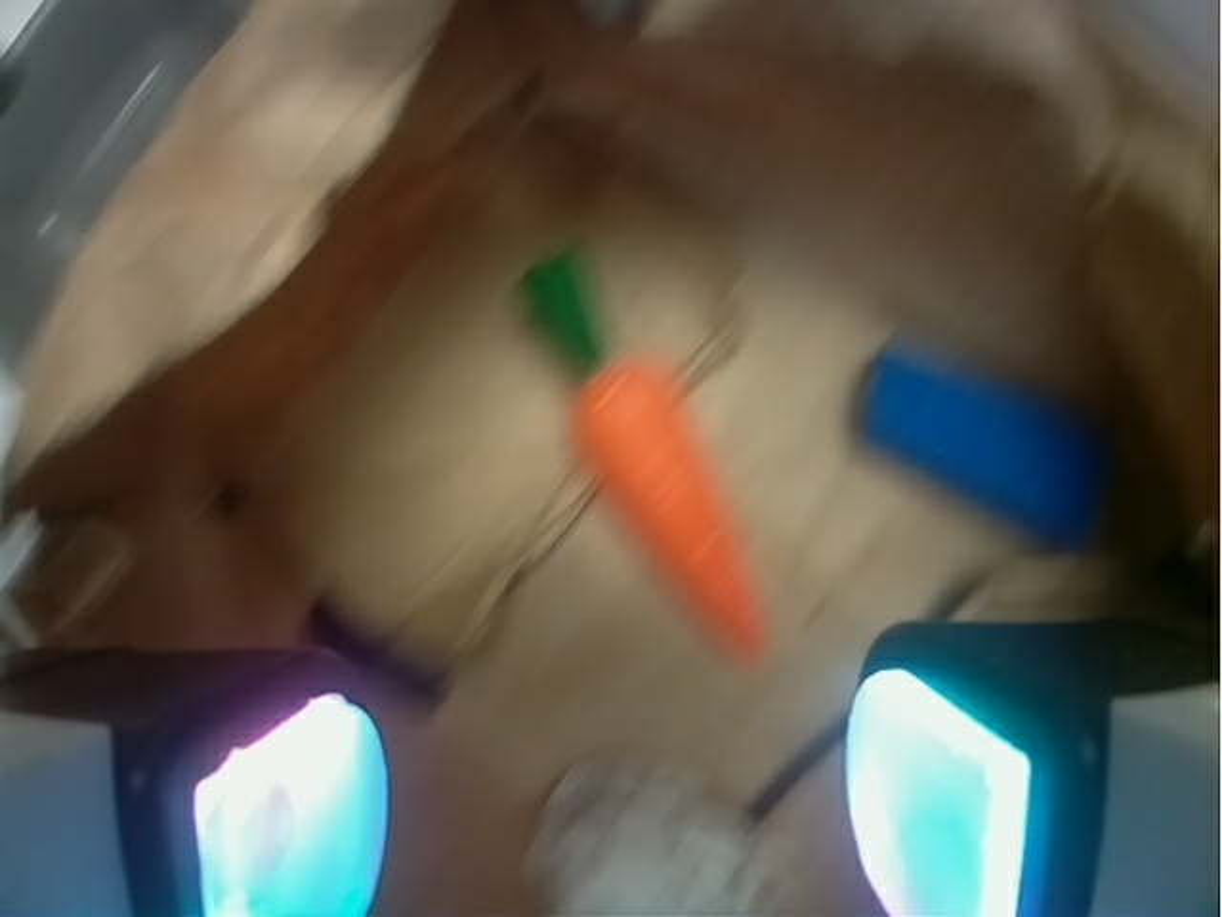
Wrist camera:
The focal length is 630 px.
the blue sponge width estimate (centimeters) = 3
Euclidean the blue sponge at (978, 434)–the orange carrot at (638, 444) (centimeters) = 9
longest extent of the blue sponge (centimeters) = 7
